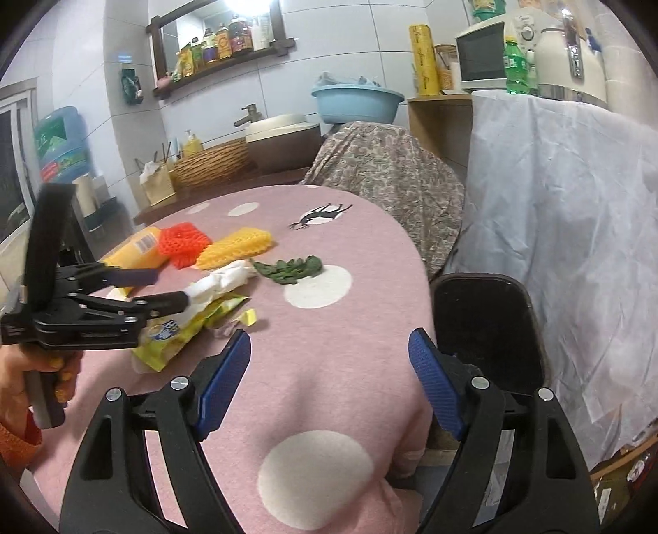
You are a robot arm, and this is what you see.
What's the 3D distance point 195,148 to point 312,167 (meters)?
Point 312,167 lies at a distance from point 195,148 of about 0.750 meters.
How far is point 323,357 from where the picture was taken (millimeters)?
The distance between the lens and point 323,357 is 186 millimeters.
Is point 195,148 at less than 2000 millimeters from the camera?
yes
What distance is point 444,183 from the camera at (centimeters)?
From the lens, point 444,183 is about 82.5 centimeters away.
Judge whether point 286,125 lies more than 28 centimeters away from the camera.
yes
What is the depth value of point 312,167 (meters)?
Point 312,167 sits 0.762 meters from the camera.
